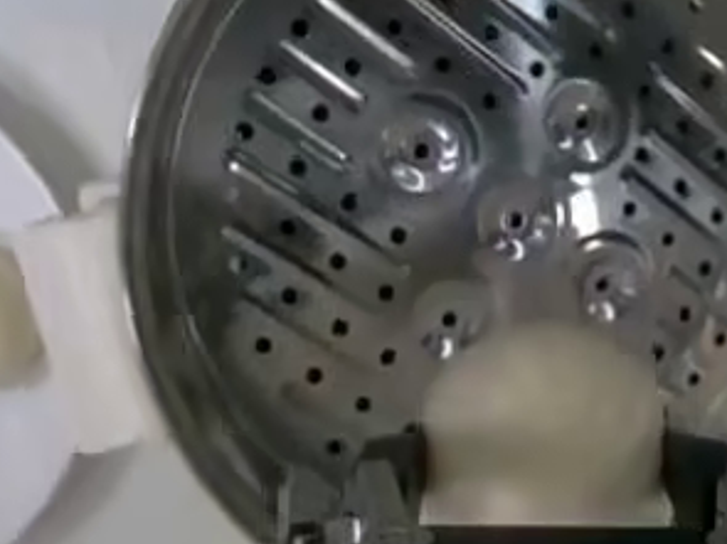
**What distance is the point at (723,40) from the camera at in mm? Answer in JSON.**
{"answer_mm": 337}

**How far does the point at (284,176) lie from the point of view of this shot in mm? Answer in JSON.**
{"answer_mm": 334}

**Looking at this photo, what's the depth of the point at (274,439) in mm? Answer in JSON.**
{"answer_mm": 352}

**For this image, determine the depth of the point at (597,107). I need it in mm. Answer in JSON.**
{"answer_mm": 337}

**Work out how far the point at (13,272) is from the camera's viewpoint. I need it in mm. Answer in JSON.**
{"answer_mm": 452}

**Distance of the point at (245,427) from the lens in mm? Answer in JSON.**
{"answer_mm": 341}

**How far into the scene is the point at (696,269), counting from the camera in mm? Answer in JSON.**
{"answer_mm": 354}

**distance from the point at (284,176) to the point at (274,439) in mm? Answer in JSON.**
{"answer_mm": 111}

